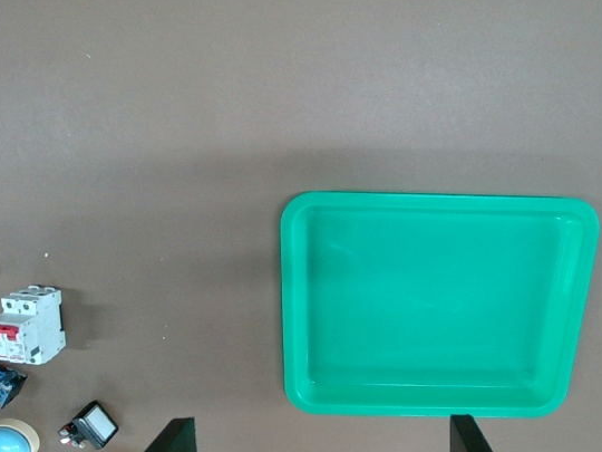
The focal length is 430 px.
Which way does the breaker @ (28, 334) need to move, left or right, to be horizontally centred in the photo?

right

what move in the camera's directions, left/right, up/down and forward/back, gets the breaker @ (28, 334) to where the green tray @ (431, 304) is? Report lengths in millimeters.

432 right, 28 up and 49 forward

Is the green tray @ (431, 304) too wide to fit in a gripper that opens to 200 mm? Return a boolean.

true

